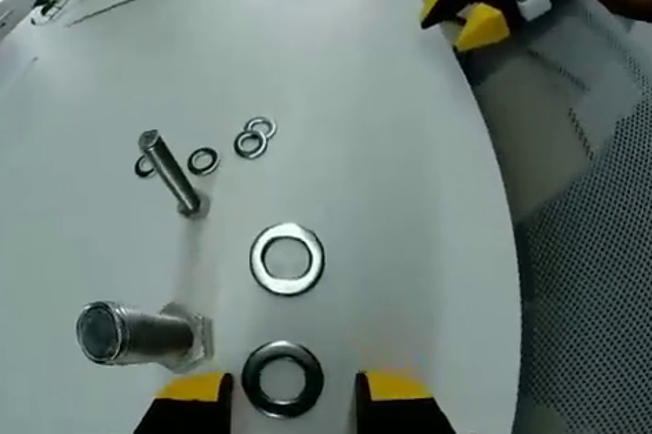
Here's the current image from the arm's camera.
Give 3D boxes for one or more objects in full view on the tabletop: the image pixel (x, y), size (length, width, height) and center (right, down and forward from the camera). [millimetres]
1. metal bolt: [175, 338], [26, 25, 68], [-60, 44, 87] mm
2. metal bolt: [190, 203], [13, 10, 62], [-66, -17, 117] mm

